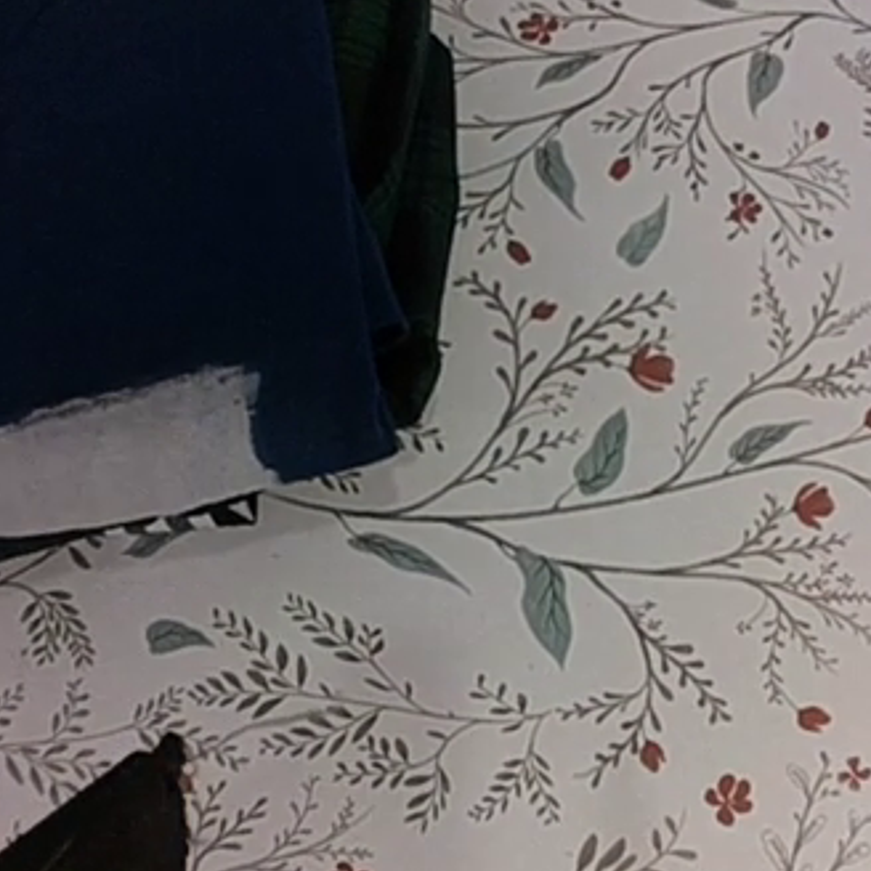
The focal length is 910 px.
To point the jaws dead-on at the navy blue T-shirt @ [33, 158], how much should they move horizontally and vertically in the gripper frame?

14.6 cm left; 4.4 cm up

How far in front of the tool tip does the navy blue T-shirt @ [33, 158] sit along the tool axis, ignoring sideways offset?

15.3 cm

